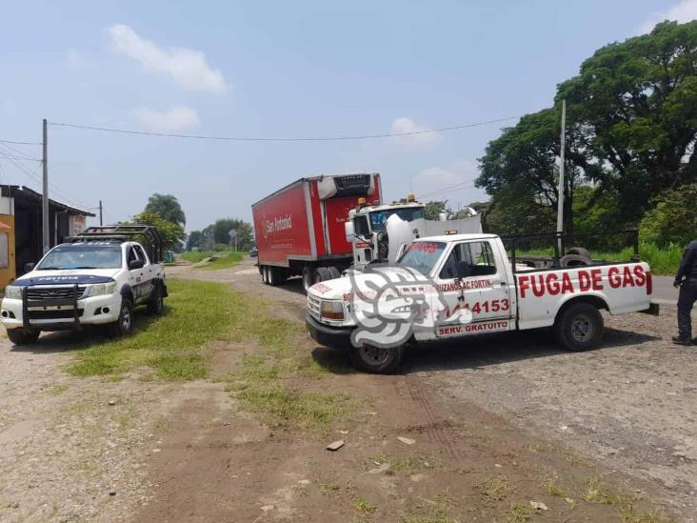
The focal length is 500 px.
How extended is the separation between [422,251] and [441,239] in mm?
352

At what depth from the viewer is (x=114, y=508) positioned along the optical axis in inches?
128

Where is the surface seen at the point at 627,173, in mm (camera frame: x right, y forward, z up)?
(17195, 30969, 5390)

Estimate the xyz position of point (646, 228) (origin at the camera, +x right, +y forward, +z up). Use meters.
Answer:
(14.36, 24.30, 1.61)

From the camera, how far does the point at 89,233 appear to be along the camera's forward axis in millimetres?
11422

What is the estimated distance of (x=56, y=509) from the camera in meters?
3.25

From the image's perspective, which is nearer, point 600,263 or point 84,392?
point 84,392

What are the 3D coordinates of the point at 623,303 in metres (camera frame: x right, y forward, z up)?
(4.06, 7.44, -0.62)

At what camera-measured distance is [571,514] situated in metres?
3.17

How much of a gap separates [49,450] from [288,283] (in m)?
16.8

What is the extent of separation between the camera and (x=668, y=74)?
2795cm

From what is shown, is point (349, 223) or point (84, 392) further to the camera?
point (349, 223)

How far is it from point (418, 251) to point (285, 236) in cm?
983

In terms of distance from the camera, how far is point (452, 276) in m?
6.75

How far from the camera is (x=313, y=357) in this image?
23.7ft

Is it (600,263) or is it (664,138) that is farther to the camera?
(664,138)

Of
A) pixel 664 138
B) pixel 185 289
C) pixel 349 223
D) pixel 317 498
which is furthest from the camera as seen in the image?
pixel 664 138

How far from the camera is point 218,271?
36031mm

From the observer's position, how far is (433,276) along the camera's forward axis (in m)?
6.71

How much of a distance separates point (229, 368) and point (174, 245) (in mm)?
48261

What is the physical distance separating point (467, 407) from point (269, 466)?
7.55 feet

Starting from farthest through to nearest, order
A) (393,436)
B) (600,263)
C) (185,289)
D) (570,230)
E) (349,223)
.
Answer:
(570,230) > (185,289) > (349,223) > (600,263) > (393,436)

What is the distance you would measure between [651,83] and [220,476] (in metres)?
33.8
